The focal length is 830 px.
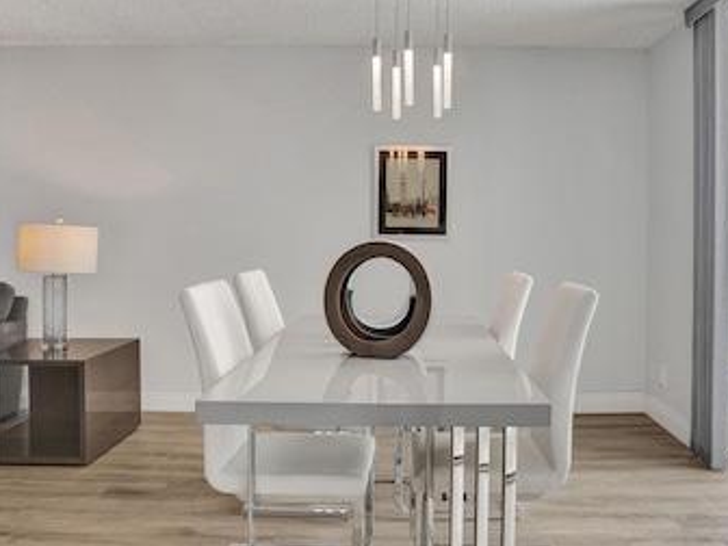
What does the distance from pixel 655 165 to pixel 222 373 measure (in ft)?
11.6

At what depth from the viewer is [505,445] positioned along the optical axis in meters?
2.11

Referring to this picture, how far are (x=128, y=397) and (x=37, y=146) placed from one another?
1.76 meters

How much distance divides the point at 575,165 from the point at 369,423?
12.0ft

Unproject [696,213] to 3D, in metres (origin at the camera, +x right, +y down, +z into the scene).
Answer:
(1.76, -0.31, 4.27)

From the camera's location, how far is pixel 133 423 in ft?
16.2

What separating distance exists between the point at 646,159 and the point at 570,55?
0.82 meters

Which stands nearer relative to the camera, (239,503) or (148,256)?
(239,503)

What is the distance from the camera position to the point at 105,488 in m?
3.85

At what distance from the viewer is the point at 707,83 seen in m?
4.08

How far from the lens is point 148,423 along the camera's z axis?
511 centimetres

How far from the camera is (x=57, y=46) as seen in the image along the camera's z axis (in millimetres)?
5317

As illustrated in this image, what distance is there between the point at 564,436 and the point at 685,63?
285 cm

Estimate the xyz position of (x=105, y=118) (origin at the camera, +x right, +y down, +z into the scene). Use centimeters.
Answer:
(-165, -100, 534)

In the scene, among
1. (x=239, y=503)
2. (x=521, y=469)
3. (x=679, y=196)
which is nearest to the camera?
(x=521, y=469)

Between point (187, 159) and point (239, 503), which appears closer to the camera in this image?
point (239, 503)

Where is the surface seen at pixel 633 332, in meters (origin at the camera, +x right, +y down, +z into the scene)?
(1.72, 0.38, 5.24)

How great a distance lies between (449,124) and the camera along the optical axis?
5.20 meters

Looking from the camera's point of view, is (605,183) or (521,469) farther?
(605,183)

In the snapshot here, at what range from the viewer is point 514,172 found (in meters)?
5.21

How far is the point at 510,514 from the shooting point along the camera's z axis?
2124 millimetres

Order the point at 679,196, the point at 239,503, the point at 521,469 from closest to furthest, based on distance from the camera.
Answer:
the point at 521,469 < the point at 239,503 < the point at 679,196

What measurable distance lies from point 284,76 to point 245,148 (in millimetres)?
520
